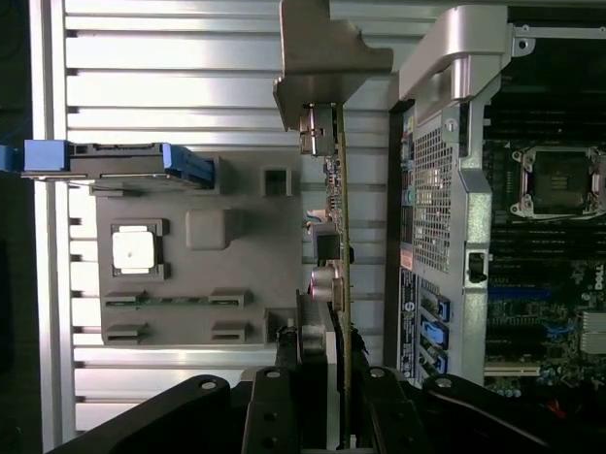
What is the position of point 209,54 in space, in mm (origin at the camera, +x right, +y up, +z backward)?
(-99, 183, -404)

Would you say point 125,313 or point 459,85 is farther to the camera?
point 125,313

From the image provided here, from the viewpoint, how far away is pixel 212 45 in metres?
0.404

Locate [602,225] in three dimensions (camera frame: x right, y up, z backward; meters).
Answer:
(0.315, 0.002, -0.398)

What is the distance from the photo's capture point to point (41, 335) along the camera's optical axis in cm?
41.9

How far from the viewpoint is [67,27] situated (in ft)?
1.326

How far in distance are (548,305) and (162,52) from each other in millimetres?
490

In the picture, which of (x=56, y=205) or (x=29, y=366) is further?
(x=29, y=366)

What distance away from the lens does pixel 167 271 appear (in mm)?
408

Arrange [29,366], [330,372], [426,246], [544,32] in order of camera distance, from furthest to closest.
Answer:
1. [29,366]
2. [426,246]
3. [544,32]
4. [330,372]

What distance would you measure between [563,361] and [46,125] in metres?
0.611

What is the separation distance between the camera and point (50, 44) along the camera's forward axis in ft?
1.328

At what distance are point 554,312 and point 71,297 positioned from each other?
1.716 ft

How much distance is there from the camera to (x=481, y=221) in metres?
0.247

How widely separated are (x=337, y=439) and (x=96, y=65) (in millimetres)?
439

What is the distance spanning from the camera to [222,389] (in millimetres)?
101

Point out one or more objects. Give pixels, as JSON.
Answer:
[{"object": "gpu", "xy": [334, 214]}]

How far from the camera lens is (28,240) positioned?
1.304m
